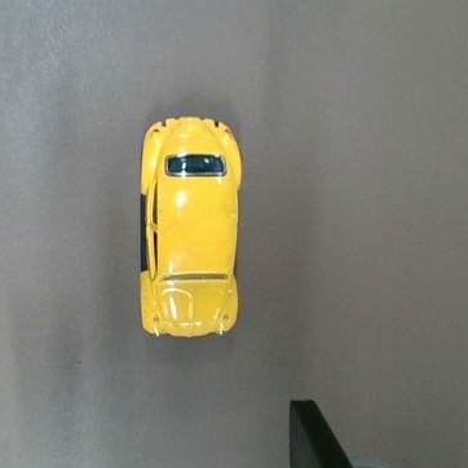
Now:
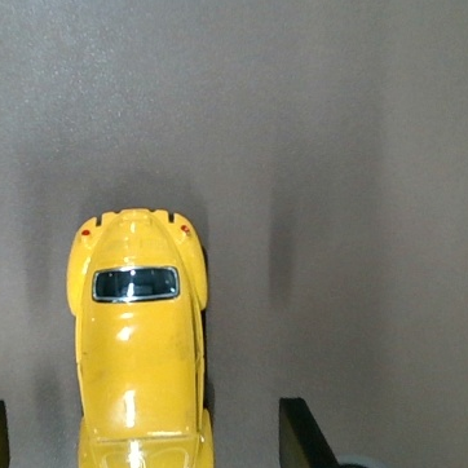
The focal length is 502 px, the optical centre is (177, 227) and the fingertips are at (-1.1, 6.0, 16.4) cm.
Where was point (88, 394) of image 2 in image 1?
[156, 243]
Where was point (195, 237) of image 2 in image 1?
[234, 140]
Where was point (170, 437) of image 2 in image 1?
[211, 277]
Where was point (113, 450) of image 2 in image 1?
[169, 287]
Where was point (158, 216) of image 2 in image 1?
[207, 122]
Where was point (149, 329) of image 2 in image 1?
[203, 195]
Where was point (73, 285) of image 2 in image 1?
[146, 168]
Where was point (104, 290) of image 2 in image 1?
[173, 168]
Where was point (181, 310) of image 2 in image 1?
[227, 184]
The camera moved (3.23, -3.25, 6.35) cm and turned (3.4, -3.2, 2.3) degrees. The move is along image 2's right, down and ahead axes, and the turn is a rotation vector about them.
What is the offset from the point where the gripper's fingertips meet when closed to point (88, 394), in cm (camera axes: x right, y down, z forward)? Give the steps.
Same point in image 1: (156, 243)
Lens distortion: small
Without the rotation = (156, 243) rotated by (-3.4, 3.2, -2.3) degrees = (185, 273)
Parallax in y = 273 - 394 = -121 px
Pixels from centre = 273 - 227 = 46 px
Depth = (focal length * move down - pixels from centre * move ahead) / parallax = (502 * (-3.25) - 46 * 6.35) / (-121) = (-1631.5 - 292.1) / (-121) = -1923.6 / (-121) = 15.9 cm
Right of the camera = (x - centre x) * depth / focal length = (88 - 177) * 15.9 / 502 = -2.8 cm
Down from the camera = (y - centre y) * depth / focal length = (394 - 227) * 15.9 / 502 = 5.3 cm
From the fingertips = (right, down, depth) - fingertips = (-2.8, 5.3, 15.9) - (-1.1, 6.0, 16.4) = (-1.7, -0.7, -0.5) cm
If I closed now, would that point be between the fingertips? yes
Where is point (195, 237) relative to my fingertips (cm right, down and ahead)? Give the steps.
Same point in image 1: (234, 140)
Lens distortion: small
Without the rotation = (234, 140) rotated by (-3.4, 3.2, -2.3) degrees = (259, 167)
Parallax in y = 167 - 237 = -70 px
Pixels from centre = 167 - 227 = -60 px
Depth = (focal length * move down - pixels from centre * move ahead) / parallax = (502 * (-3.25) - (-60) * 6.35) / (-70) = (-1631.5 - (-381)) / (-70) = -1250.5 / (-70) = 17.9 cm
Right of the camera = (x - centre x) * depth / focal length = (195 - 177) * 17.9 / 502 = 0.6 cm
Down from the camera = (y - centre y) * depth / focal length = (237 - 227) * 17.9 / 502 = 0.4 cm
From the fingertips = (right, down, depth) - fingertips = (0.6, 0.4, 17.9) - (-1.1, 6.0, 16.4) = (1.7, -5.6, 1.5) cm
If I closed now, would that point be between the fingertips? no
